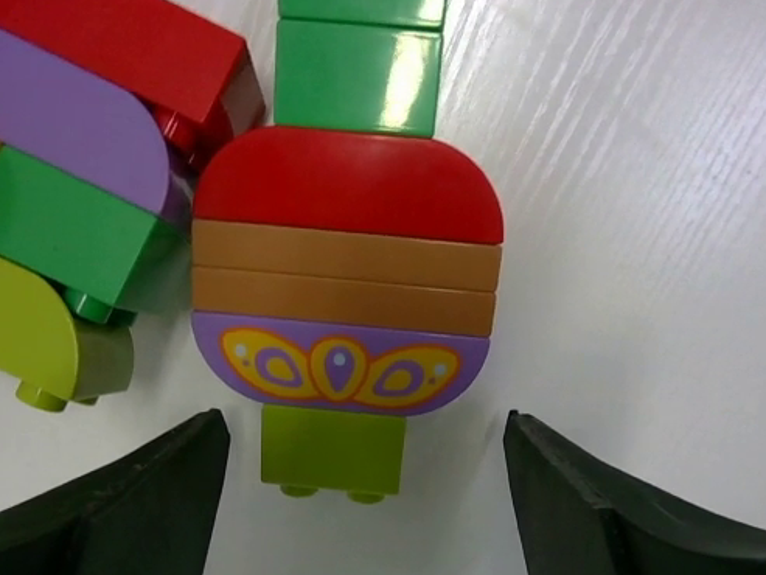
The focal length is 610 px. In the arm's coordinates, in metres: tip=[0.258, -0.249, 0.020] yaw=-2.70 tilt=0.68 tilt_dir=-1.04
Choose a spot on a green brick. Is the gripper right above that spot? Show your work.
Green brick: pixel (345, 76)
Spot straight below the gripper: (363, 429)
Offset right in the picture ≈ 0.000 m
Offset up in the picture ≈ 0.076 m
Picture right, in the arm's axes = (cos(yaw), sin(yaw)) = (cos(-2.70), sin(-2.70)) = (-0.904, -0.427)
Picture up, in the arm's axes = (-sin(yaw), cos(yaw)) = (0.427, -0.904)
Move = offset right · picture right + offset up · picture up = 0.000 · (-0.904, -0.427) + 0.076 · (0.427, -0.904) = (0.032, -0.069) m
Target = tip + move = (0.258, -0.249) + (0.032, -0.069) = (0.290, -0.318) m
Distance to move = √(0.032² + (-0.069)²) = 0.076 m
Lined up (within 0.02 m)? 0.076 ≥ 0.02, so no
